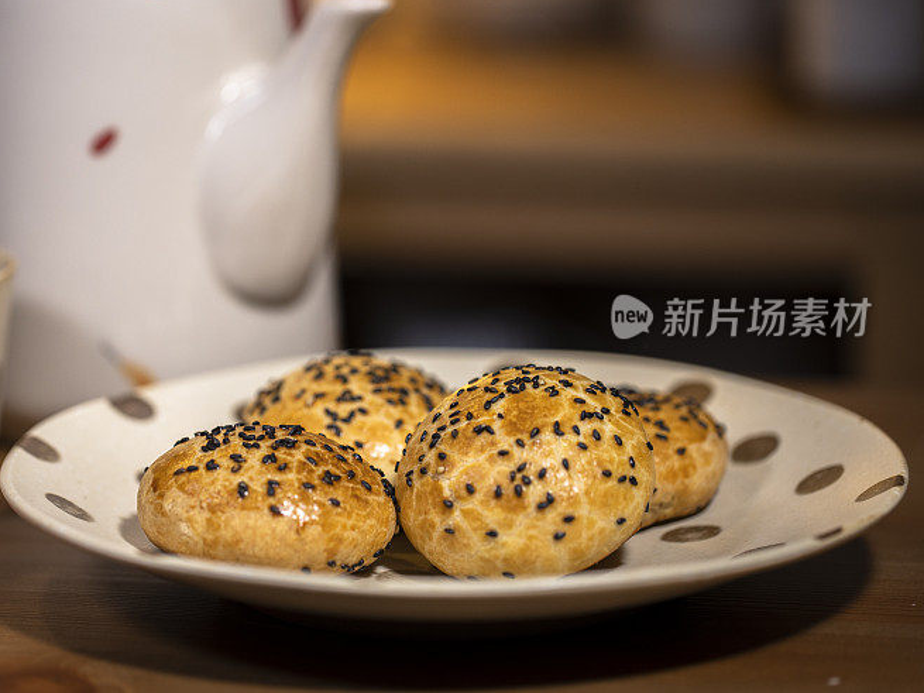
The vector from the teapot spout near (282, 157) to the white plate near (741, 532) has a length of 18 centimeters.
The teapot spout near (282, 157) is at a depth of 62 centimeters.
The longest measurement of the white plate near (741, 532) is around 23 centimeters.
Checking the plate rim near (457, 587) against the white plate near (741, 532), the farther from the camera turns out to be the white plate.
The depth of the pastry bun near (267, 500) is 48 centimeters.
